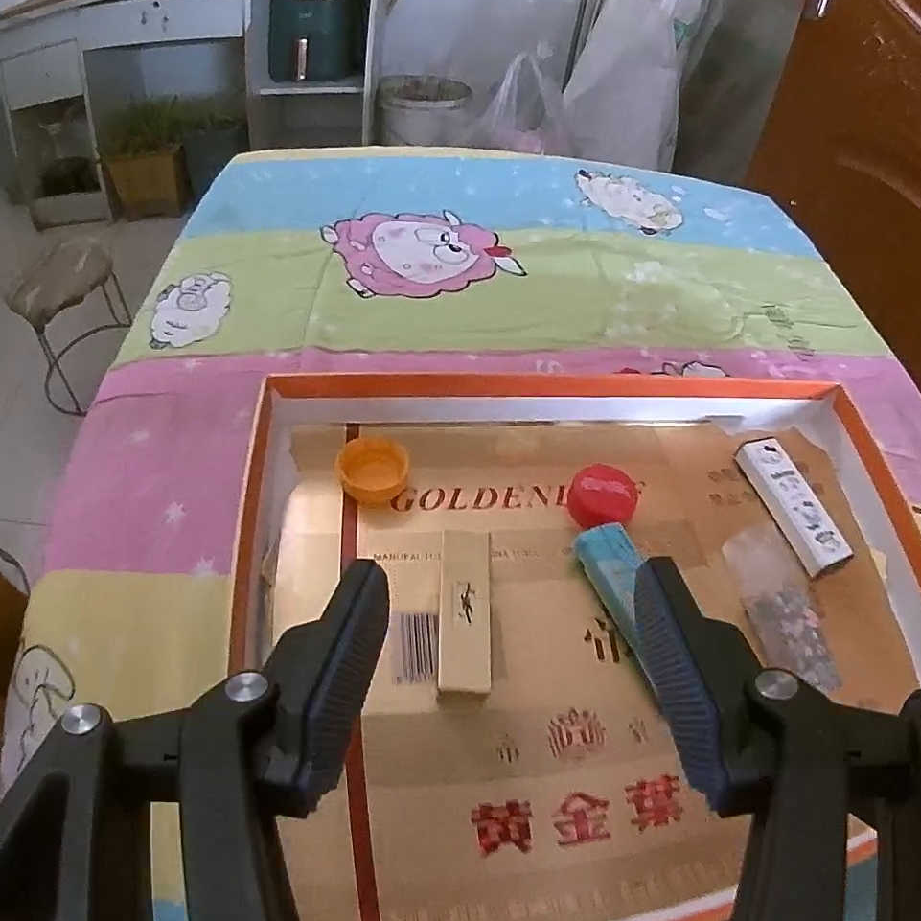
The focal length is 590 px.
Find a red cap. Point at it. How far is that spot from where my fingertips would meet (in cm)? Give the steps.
Where the fingertips would meet: at (515, 572), depth ≈ 13.1 cm
Red cap: at (604, 495), depth ≈ 24.7 cm
Forward = object depth − fingertip depth = 24.7 − 13.1 = 11.6 cm
Right of the fingertips ≈ 3.7 cm
Down from the fingertips ≈ -0.3 cm
Total distance = √(forward² + right² + down²) = √(11.6² + 3.7² + (-0.3)²) = 12.2 cm
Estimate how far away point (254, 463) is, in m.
0.214
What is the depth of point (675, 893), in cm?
15.2
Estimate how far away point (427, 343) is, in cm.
31.7
